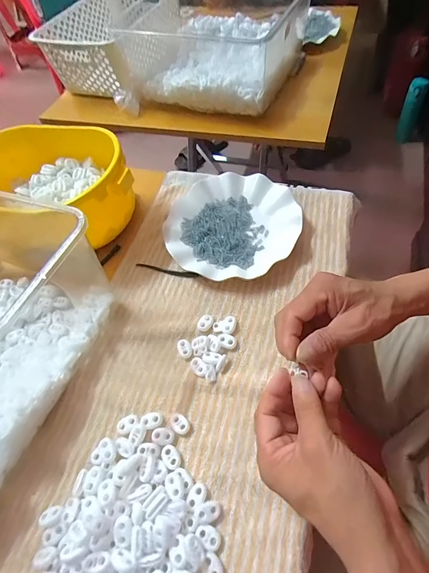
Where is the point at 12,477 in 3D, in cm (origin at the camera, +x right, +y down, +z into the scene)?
(-19.1, 18.2, 34.0)

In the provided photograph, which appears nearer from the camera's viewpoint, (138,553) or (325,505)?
(325,505)

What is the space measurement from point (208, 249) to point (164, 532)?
0.969 feet

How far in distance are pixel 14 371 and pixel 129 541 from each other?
0.209m

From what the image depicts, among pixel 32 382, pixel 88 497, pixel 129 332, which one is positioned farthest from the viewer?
pixel 129 332

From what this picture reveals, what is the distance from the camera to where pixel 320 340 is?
285 millimetres

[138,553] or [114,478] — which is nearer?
[138,553]

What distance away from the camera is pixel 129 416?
35.0 centimetres

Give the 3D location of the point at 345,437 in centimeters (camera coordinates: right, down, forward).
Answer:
(18.7, 21.4, 45.7)

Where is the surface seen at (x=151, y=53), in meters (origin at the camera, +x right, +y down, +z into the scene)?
(-0.133, -0.498, 0.707)

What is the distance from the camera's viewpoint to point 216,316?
39.5 centimetres

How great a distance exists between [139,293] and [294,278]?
0.648 feet

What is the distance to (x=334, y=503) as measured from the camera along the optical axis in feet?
0.702

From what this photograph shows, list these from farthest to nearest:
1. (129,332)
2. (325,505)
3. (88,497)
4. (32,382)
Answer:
1. (129,332)
2. (32,382)
3. (88,497)
4. (325,505)

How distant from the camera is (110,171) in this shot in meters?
0.410

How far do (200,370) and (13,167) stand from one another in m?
0.440

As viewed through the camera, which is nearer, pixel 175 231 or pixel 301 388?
pixel 301 388

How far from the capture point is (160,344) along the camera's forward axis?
38.9 cm

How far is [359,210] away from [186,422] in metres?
1.169

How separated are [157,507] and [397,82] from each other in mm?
1786

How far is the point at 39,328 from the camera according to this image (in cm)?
42.4

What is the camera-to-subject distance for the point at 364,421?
0.459 meters

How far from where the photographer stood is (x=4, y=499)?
331mm
